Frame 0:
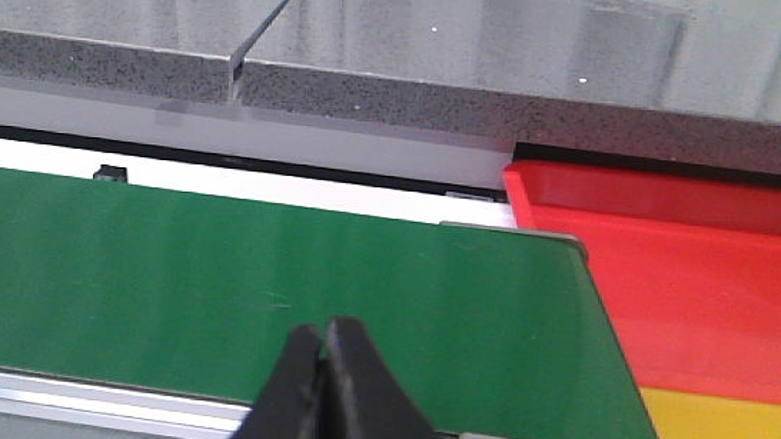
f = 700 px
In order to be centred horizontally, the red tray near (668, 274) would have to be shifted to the left.
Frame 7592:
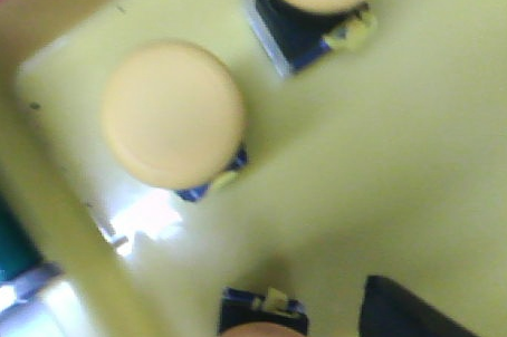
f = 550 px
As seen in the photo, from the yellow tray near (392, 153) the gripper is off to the left.
